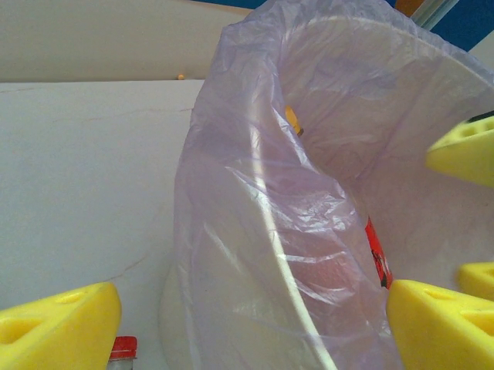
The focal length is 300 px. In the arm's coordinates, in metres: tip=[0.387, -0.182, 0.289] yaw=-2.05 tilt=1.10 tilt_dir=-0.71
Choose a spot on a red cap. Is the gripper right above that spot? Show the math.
Red cap: at (120, 349)
Where the gripper would land: (252, 297)
Offset right in the picture ~ -0.026 m
Offset up in the picture ~ 0.006 m, ignoring height (the point only appears below the landing spot because of the viewpoint)
Picture right, in the arm's axes = (cos(yaw), sin(yaw)) = (cos(-2.05), sin(-2.05)) = (-0.461, -0.887)
Picture up, in the arm's axes = (-sin(yaw), cos(yaw)) = (0.887, -0.461)
Move = offset right * picture right + offset up * picture up = -0.026 * (-0.461, -0.887) + 0.006 * (0.887, -0.461) = (0.017, 0.020) m
Target = tip + move = (0.387, -0.182) + (0.017, 0.020) = (0.404, -0.162) m
Distance to move = sqrt(0.017**2 + 0.020**2) = 0.026 m
Lined up (within 0.02 m)? 0.026 >= 0.02, so no
